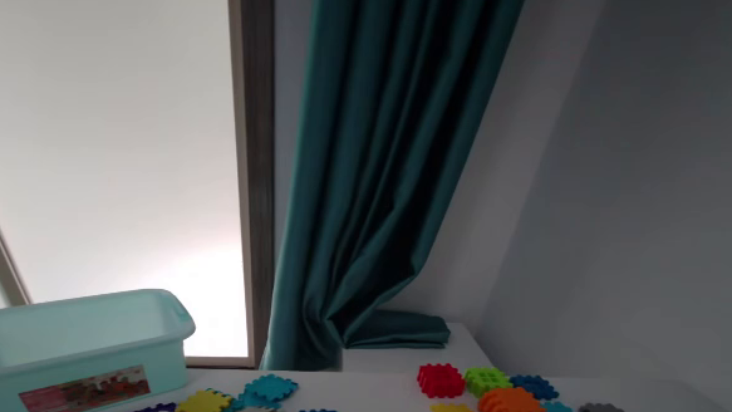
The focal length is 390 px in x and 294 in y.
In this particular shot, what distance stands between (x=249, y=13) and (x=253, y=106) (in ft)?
0.689

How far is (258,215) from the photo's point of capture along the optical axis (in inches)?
41.83

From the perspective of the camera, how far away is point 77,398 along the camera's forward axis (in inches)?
14.07

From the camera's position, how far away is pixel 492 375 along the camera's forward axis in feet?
1.641

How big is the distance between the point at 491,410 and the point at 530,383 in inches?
4.78

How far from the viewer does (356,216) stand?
935 millimetres

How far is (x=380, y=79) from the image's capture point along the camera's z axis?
0.852 metres

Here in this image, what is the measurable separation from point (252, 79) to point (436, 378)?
0.887 meters

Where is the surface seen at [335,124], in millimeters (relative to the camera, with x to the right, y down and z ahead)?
(-61, -203, 853)

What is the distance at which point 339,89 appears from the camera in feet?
2.759

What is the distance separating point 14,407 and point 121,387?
0.323 feet

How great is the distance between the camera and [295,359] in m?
1.065

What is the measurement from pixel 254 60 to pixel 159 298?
2.373 feet

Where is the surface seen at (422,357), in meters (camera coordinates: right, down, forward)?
(0.156, 0.528, 0.964)

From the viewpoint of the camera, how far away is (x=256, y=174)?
3.370 ft

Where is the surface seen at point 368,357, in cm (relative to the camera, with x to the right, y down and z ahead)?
(1.2, 52.4, 95.0)

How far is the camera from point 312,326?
105.7 cm
